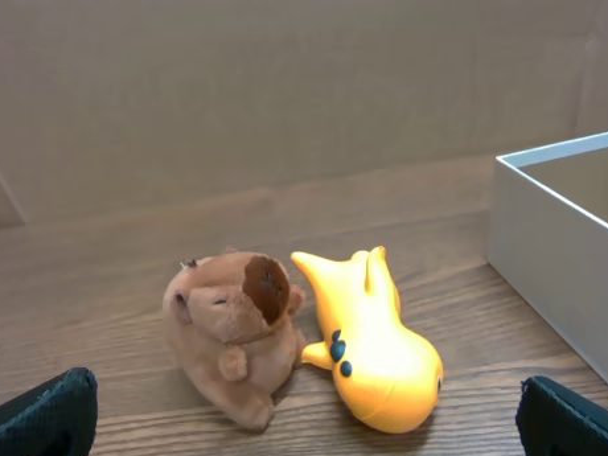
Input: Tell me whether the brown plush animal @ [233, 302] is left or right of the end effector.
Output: left
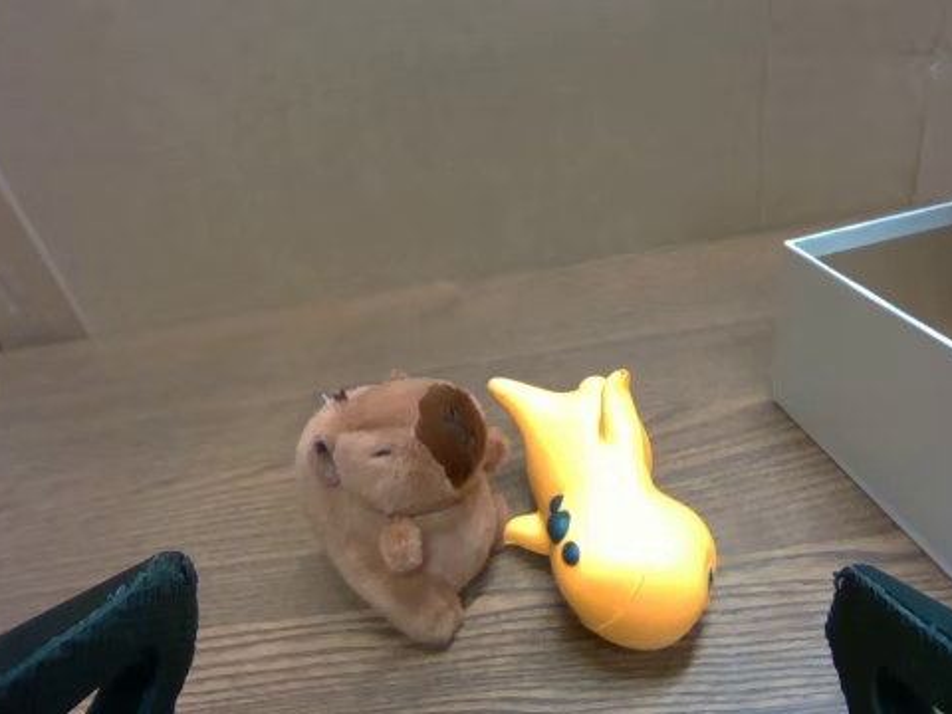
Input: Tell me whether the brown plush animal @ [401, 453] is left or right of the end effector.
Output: left
